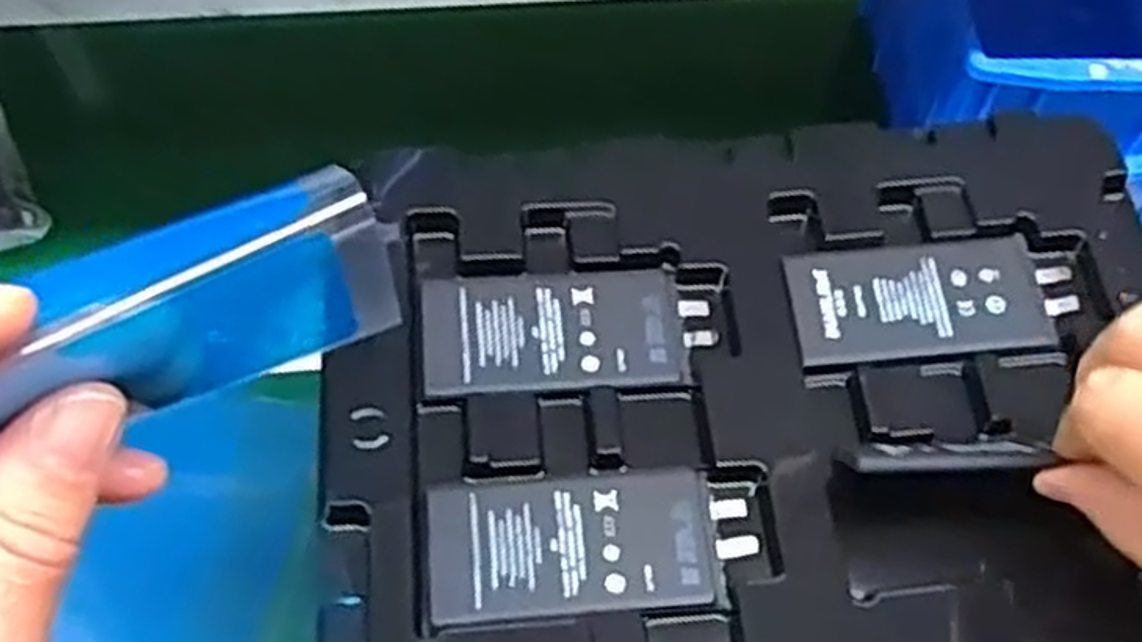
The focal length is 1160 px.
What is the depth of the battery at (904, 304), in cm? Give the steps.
Edge pixels: (792, 316), (1043, 295)
Physical size ≈ 8.4 cm
Apparent size = √((1043 − 792)² + (316 − 295)²) = 252 px
Distance from the camera = focal length × physical size ÷ apparent size = 1160 × 8.4 ÷ 252 = 38.7 cm
